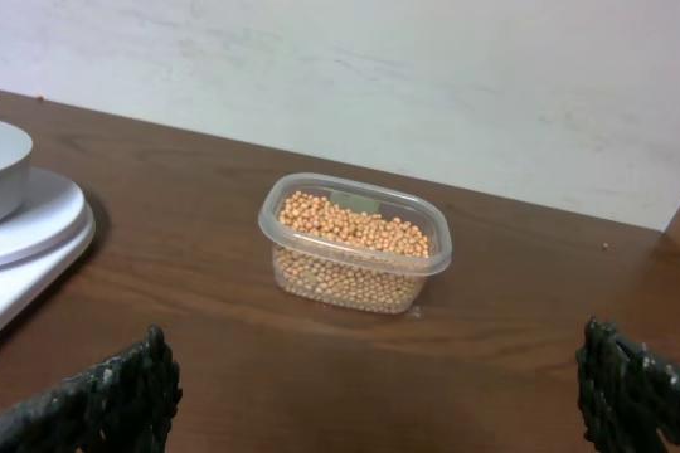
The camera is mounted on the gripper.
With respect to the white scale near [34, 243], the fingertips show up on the right side of the frame.
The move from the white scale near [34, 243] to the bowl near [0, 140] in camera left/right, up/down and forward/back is 4.5 cm left, 7.6 cm up and 2.4 cm forward.
